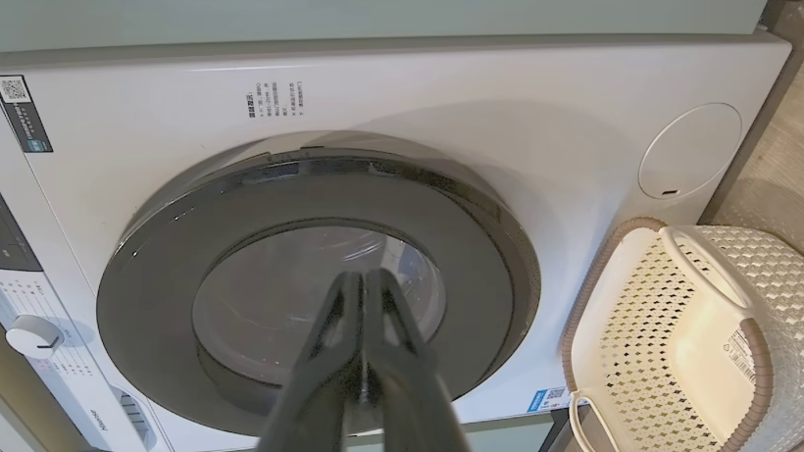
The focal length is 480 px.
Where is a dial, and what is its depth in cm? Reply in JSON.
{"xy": [32, 334], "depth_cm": 48.2}
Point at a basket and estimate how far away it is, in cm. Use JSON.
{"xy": [721, 347], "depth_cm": 54.2}
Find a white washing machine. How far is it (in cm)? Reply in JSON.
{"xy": [155, 185], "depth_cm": 39.8}
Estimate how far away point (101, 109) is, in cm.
34.8
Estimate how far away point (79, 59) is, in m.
0.330
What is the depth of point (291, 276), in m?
0.514
